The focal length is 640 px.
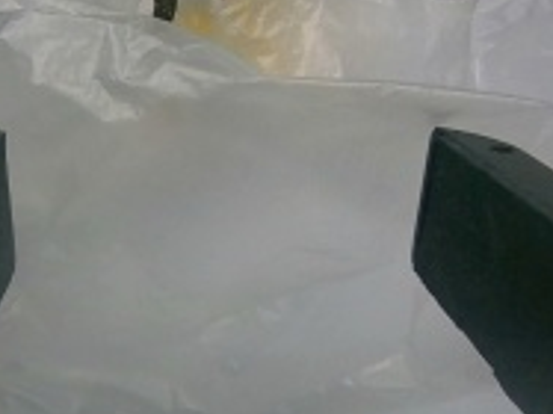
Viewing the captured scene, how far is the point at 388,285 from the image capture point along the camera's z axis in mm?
176

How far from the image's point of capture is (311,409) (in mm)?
150

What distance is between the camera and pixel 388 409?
6.06 inches

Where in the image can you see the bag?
(214, 134)

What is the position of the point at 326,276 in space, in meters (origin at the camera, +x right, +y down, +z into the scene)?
(0.012, 0.018, 0.173)

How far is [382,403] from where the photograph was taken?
15.4 centimetres

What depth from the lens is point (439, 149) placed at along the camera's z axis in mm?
105

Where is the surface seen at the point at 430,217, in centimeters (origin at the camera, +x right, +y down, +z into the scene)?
(2.4, 0.2, 10.8)

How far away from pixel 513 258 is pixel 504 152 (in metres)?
0.02

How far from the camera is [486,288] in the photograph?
9.5cm

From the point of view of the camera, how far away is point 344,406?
152 mm

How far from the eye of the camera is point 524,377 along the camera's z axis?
89 mm
